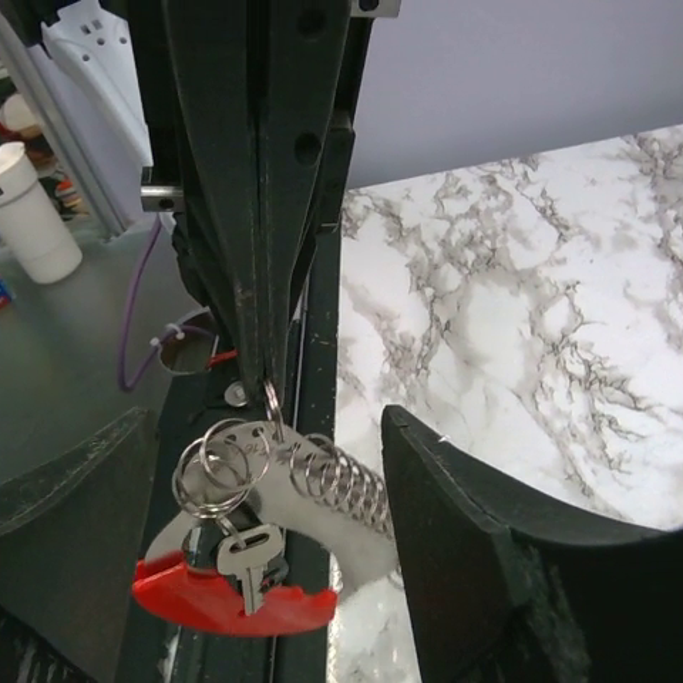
State the distance between the gripper fingertips and the silver key. I need it in cm. Number only. 7
